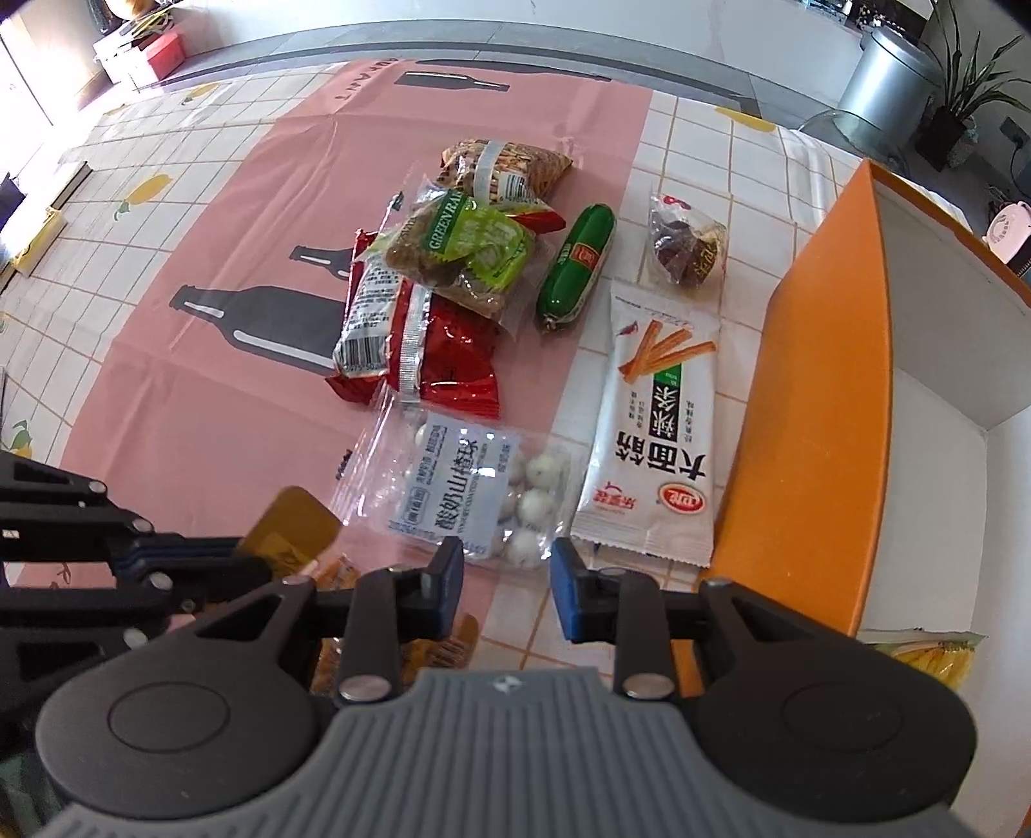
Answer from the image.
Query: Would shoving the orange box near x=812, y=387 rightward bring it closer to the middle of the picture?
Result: no
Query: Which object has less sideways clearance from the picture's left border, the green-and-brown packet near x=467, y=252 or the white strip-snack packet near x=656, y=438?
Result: the green-and-brown packet
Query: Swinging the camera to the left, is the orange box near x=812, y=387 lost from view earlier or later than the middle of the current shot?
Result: earlier
